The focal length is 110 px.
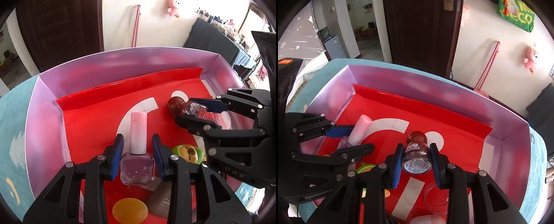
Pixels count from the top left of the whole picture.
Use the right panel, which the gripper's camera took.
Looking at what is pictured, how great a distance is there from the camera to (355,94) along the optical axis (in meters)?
0.195

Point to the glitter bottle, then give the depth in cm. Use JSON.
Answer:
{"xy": [416, 158], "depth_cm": 9.4}

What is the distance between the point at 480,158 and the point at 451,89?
106mm

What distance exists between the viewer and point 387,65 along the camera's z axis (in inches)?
9.79

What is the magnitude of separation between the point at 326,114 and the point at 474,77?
4.077 feet

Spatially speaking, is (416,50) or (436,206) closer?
(436,206)

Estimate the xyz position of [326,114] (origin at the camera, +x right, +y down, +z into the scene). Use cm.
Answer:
(-17.0, -0.9, 14.6)

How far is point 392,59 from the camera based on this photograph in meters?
1.199

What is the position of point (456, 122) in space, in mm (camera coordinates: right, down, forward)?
(57, 4, 142)

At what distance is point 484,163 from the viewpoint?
127mm

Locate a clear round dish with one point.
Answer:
(436, 197)

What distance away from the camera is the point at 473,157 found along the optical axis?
12.8 cm

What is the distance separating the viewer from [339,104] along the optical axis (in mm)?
171

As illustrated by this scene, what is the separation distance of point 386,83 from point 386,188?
0.141 m

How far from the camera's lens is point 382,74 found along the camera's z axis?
14.2 cm

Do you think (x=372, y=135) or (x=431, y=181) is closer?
(x=431, y=181)

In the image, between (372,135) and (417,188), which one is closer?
(417,188)

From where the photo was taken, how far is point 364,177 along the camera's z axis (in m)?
0.068

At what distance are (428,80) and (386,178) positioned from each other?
11.0cm
